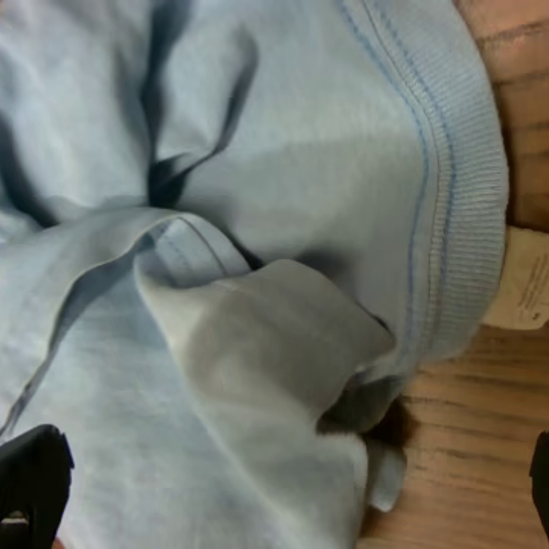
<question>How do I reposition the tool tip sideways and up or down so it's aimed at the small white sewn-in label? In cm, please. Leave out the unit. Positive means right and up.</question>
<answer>(6.2, 1.4)</answer>
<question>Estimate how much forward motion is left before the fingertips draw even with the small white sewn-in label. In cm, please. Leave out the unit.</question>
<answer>4.7</answer>
